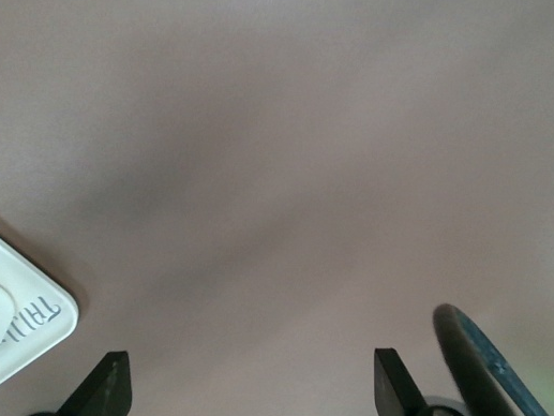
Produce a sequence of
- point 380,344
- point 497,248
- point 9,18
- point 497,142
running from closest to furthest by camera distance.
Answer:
point 9,18, point 497,142, point 497,248, point 380,344

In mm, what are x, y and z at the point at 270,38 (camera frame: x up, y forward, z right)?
(121, 294, -5)

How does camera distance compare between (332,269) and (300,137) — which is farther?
(332,269)

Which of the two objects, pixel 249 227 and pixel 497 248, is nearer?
pixel 249 227

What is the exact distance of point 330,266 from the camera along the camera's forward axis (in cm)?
38.2

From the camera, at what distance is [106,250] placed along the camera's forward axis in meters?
0.357

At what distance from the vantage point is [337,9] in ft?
0.949

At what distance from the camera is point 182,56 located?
0.295 metres

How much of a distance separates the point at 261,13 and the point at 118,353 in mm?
239

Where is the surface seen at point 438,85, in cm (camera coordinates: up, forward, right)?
(9.5, 31.7, 12.5)

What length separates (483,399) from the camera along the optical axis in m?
0.096

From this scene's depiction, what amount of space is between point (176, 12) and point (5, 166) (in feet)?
0.583

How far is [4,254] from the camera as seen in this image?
0.348m

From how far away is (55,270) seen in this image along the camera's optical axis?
0.362 metres

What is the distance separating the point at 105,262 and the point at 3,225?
85 mm

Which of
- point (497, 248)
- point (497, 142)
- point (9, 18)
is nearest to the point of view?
point (9, 18)

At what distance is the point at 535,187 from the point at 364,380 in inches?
10.19

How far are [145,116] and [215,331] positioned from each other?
0.215m

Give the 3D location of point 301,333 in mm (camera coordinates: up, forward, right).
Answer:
(-126, 414, 25)

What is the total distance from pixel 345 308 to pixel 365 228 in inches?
3.47

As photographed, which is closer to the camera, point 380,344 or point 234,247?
point 234,247

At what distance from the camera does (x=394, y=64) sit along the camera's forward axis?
0.309m

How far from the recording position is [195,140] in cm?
32.2
